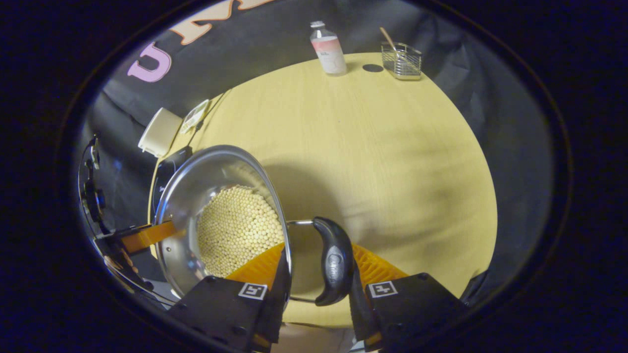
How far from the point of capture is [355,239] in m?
0.199

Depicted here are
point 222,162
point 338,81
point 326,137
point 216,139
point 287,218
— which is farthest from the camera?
point 216,139

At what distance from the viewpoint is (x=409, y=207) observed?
192 mm

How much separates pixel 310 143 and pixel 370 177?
12.4cm

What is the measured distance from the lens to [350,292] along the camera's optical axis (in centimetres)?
7.2

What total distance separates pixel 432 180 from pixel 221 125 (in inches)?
20.92

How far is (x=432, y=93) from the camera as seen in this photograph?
238 mm

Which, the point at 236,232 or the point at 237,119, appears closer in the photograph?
the point at 236,232

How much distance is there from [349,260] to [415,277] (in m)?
0.049

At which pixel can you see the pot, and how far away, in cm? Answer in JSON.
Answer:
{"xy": [194, 195], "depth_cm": 21.8}

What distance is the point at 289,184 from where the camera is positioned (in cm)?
25.9

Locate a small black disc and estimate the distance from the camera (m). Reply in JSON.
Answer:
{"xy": [373, 68], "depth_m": 0.311}

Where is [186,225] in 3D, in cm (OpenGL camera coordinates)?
(-23.5, -10.1, -21.2)

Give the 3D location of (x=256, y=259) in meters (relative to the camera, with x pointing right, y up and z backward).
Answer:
(-0.044, -0.073, -0.102)

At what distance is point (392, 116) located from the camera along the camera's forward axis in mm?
248

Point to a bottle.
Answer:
(328, 47)

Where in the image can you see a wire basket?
(402, 59)

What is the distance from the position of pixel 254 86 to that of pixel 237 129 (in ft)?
0.704

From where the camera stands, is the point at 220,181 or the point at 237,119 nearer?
the point at 220,181

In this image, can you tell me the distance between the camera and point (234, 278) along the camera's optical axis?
0.071m

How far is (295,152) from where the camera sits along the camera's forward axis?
0.279m
